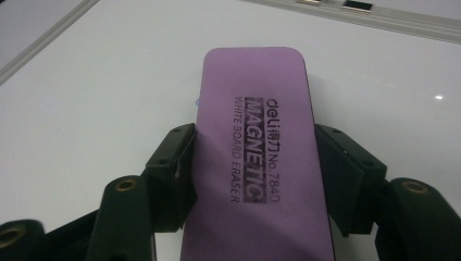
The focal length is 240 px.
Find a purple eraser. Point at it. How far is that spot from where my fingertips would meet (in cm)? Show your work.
Where the fingertips would meet: pixel (248, 144), depth: about 11.2 cm
Purple eraser: pixel (258, 218), depth: about 7.4 cm
Ahead = object depth - fingertip depth = 7.4 - 11.2 = -3.8 cm
Right of the fingertips: about 0.0 cm
Down from the fingertips: about 2.1 cm
Straight-line distance = sqrt(ahead^2 + right^2 + down^2) = sqrt((-3.8)^2 + 0.0^2 + 2.1^2) = 4.3 cm
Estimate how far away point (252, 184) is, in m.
0.078
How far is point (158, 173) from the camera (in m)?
0.066
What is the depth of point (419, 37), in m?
0.140
